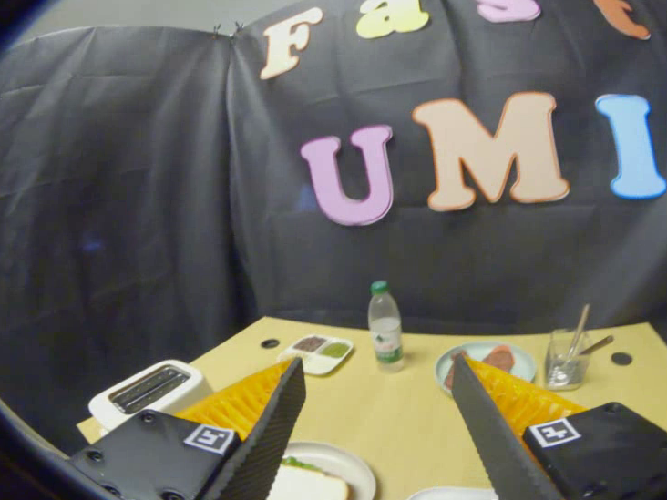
Query: Taking the table at x=401, y=429 as the reference, how far behind it is the small divided dish at x=320, y=352 in depth? Roughly is fine. Reply in plain English.
Result: That's about 10 inches.
Query: How far away from the viewer does the round plate at x=355, y=467 sit? Roughly is fine. Reply in plain English.
Result: I'd estimate 12 inches.
Query: Give the depth of the surface at x=146, y=143 relative to the camera. Roughly is fine. Reply in plain English.
Result: It's 32 inches away.
Query: Now find how far the round plate at x=355, y=467 is from the table at x=401, y=429. Roughly is fine. Reply in plain English.
Result: Around 5 inches, point to point.
Query: Is the surface at x=548, y=405 nearer to the point the photo was taken from than the surface at x=422, y=372?
Result: Yes.
Query: Tell me the distance from the viewpoint to the surface at x=587, y=73. Roughly is fine. Reply in plain English.
Result: About 15 inches from the camera.
Query: What's the distance from my viewpoint to the surface at x=375, y=85? Roughly is fine. Reply in plain English.
Result: The camera is 27 inches from the surface at x=375, y=85.
